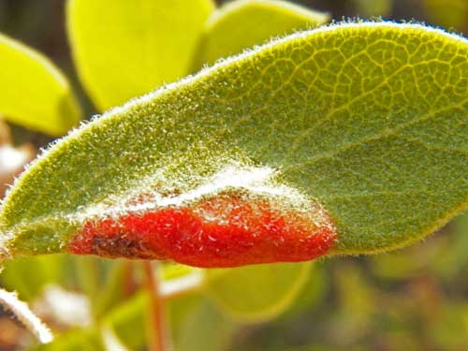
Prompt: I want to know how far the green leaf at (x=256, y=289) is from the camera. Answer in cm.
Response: Approximately 10.4 centimeters.

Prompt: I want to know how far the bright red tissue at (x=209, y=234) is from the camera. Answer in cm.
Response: Approximately 6.9 centimeters.

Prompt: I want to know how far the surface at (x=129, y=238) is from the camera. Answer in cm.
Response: Approximately 6.9 centimeters.

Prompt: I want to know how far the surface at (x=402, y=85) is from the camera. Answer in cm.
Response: Approximately 6.9 centimeters.

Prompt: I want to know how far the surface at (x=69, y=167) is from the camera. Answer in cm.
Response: Approximately 7.0 centimeters.

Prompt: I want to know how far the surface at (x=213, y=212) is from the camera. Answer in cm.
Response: Approximately 7.0 centimeters.

